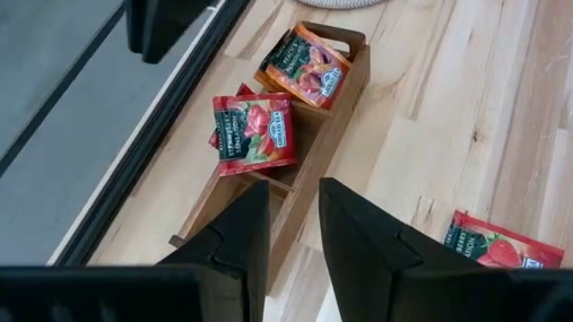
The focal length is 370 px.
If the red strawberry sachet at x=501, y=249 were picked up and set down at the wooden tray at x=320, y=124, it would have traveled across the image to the left.
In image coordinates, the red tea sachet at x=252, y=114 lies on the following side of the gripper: left.
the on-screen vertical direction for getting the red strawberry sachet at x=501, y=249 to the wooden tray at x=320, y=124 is up
